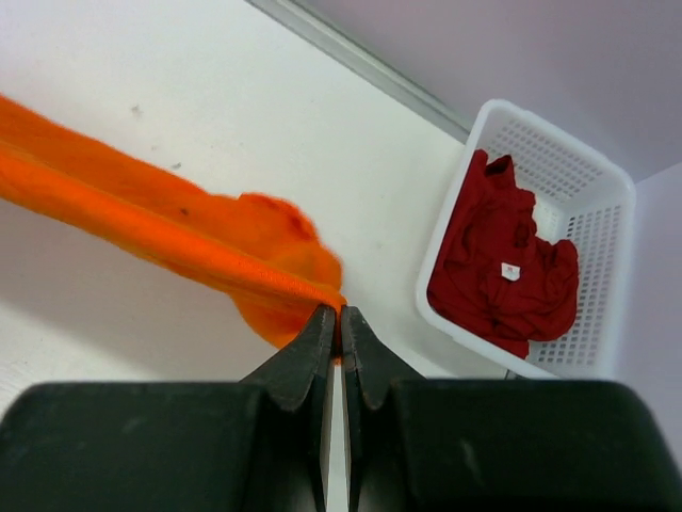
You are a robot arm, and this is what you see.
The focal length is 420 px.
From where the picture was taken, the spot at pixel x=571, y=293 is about 23.0 inches away.
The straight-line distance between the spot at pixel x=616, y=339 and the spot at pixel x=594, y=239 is 6.6 inches.
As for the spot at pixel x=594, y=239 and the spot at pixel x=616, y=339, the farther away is the spot at pixel x=594, y=239.
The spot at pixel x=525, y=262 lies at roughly 23.1 inches from the camera.
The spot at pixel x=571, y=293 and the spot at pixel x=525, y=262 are 3.0 inches apart.
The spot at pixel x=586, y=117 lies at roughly 23.4 inches from the camera.
